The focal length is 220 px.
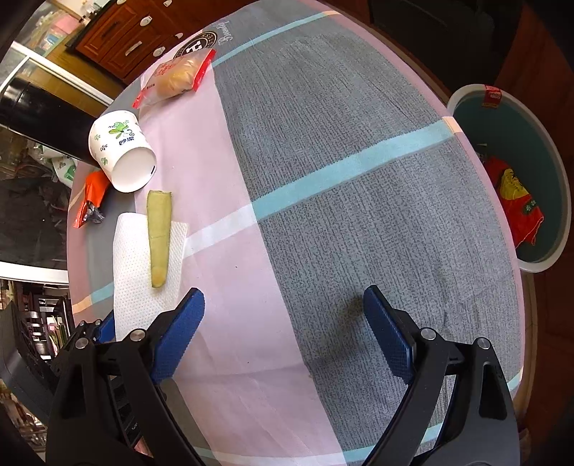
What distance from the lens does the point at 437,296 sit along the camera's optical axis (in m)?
0.10

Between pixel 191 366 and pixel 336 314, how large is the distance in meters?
0.13

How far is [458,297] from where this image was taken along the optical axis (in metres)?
0.10

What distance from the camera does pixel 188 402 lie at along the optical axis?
14.5 centimetres

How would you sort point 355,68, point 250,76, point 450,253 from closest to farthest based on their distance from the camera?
point 450,253
point 355,68
point 250,76

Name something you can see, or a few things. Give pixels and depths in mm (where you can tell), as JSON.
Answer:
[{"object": "teal bin", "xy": [517, 172]}, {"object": "sealed snack bag", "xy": [176, 77], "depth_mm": 185}, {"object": "round table", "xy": [359, 108], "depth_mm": 138}]

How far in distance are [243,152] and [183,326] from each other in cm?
13.0

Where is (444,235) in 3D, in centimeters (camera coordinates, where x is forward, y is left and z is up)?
(10.8, -9.7, -0.3)

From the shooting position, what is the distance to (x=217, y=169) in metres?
0.17

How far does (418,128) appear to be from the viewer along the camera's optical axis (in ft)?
0.40

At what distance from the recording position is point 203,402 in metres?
0.14

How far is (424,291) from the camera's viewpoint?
10.8 centimetres

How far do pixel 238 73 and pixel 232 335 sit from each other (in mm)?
242

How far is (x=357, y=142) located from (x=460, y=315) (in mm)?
132

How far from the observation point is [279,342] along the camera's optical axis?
13.0cm

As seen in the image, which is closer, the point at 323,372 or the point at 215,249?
the point at 323,372

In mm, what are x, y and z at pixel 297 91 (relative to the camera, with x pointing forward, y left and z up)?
(158, -11, 116)
